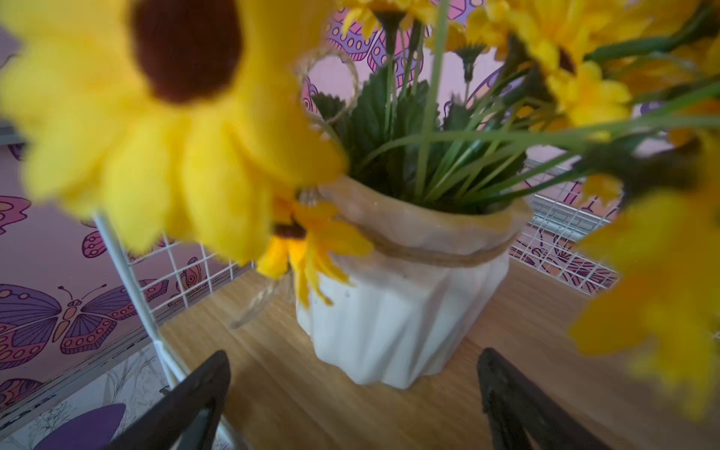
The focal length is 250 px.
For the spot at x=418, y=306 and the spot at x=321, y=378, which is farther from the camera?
Given the spot at x=418, y=306 and the spot at x=321, y=378, the farther one from the lens is the spot at x=321, y=378.
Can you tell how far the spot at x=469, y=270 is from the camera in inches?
The picture puts the spot at x=469, y=270 at a depth of 3.1 inches.
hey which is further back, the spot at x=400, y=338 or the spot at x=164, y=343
Of the two, the spot at x=400, y=338 and the spot at x=164, y=343, the farther is the spot at x=164, y=343.
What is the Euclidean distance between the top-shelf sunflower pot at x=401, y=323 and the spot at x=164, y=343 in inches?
The distance of the top-shelf sunflower pot at x=401, y=323 from the spot at x=164, y=343 is about 4.1 inches.
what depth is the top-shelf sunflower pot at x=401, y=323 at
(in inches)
The range from the camera to the top-shelf sunflower pot at x=401, y=323 is 3.2 inches.
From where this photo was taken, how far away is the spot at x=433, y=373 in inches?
The estimated depth of the spot at x=433, y=373 from the camera is 4.5 inches.
